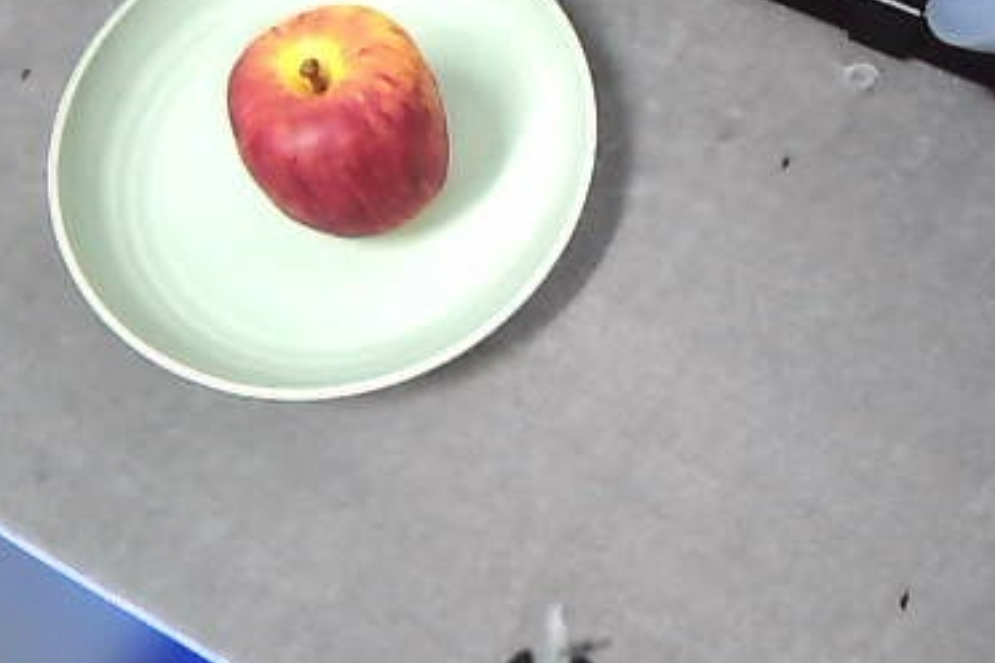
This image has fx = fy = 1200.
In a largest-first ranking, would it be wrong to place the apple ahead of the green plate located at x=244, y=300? yes
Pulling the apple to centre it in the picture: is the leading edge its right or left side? right
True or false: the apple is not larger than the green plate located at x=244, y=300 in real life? true
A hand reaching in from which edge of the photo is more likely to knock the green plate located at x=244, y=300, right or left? left
